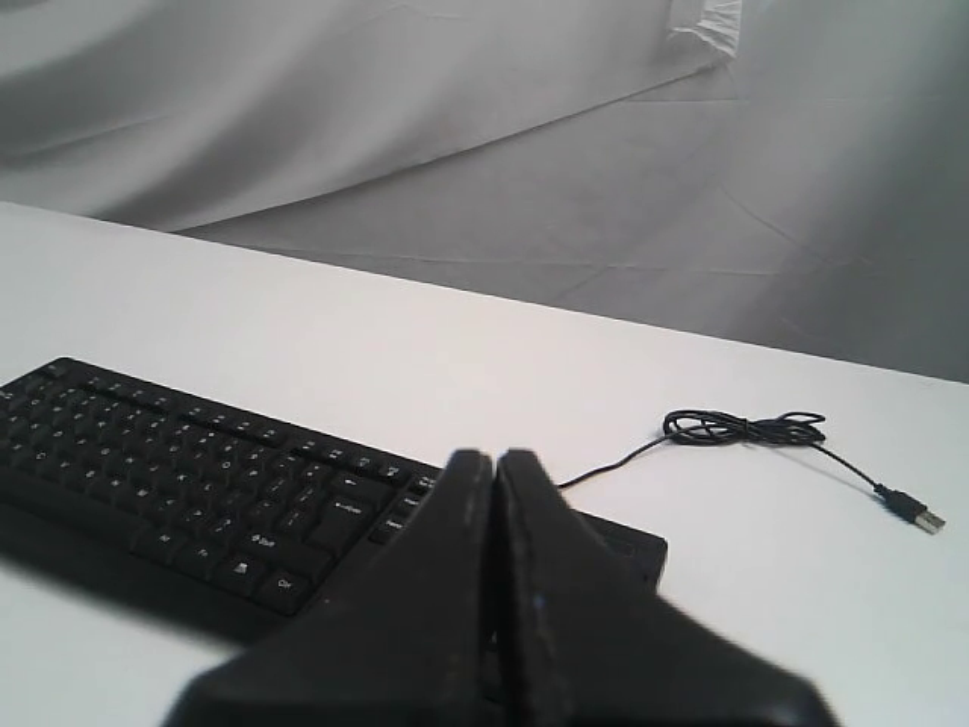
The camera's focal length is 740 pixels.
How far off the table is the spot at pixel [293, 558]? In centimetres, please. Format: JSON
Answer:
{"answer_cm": 2.4}
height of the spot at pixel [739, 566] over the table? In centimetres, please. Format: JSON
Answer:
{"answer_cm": 0.0}
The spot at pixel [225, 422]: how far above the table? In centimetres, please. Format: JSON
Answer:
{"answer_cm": 2.2}
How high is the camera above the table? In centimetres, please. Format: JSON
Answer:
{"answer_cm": 28.7}
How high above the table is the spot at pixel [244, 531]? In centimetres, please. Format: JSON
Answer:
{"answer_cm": 2.3}
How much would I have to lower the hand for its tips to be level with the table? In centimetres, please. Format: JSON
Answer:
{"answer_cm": 20.4}
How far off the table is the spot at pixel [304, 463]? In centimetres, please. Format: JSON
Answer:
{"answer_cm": 2.1}
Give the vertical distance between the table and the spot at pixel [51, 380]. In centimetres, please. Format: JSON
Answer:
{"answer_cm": 2.0}
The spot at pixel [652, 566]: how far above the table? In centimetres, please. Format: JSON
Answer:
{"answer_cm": 2.1}
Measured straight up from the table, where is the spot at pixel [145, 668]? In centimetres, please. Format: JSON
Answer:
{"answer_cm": 0.0}
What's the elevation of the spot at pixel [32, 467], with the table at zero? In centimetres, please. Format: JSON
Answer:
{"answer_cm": 1.9}
